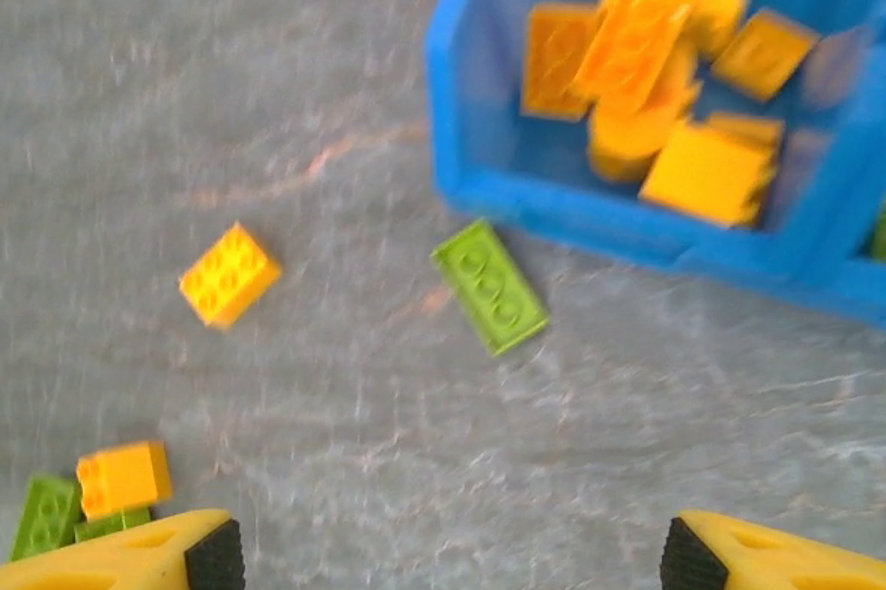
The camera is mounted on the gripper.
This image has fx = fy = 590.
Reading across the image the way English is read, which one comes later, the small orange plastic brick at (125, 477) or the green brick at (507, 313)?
the green brick
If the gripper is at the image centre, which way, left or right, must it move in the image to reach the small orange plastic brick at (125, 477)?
left
